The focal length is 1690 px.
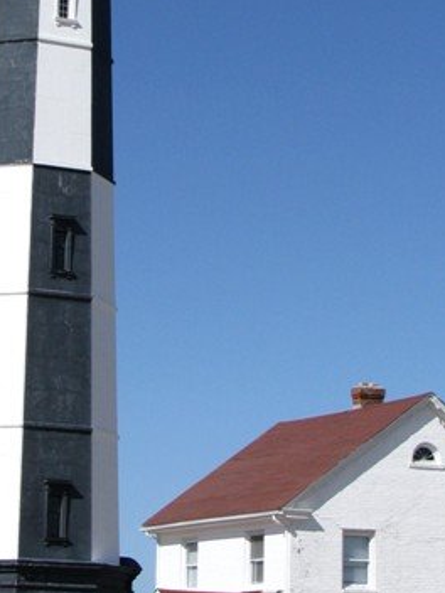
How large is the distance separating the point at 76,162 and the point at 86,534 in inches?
315

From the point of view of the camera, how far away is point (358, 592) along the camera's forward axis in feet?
101

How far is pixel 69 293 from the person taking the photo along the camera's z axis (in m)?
36.2

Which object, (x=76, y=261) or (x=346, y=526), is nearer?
(x=346, y=526)

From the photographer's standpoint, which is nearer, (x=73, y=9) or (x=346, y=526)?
(x=346, y=526)

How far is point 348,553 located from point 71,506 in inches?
280

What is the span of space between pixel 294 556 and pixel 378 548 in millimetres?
1734

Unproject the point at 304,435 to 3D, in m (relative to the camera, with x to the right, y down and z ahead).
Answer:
(1.69, 2.87, 35.10)

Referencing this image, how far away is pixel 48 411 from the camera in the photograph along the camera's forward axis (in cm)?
3560

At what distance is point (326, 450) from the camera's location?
3221 cm

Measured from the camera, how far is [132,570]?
3671 centimetres

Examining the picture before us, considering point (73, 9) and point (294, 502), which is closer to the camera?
point (294, 502)

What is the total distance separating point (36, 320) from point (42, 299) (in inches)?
20.0

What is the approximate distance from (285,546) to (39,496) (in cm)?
685

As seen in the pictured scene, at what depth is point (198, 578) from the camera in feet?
111

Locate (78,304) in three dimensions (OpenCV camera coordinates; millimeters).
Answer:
(-3106, 162, 36331)

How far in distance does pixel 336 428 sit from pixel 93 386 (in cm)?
561

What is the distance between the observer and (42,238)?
36112 mm

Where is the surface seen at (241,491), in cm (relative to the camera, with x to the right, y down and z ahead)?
(37, 377, 3303)

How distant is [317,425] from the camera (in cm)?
3535

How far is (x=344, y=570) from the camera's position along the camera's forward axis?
1220 inches
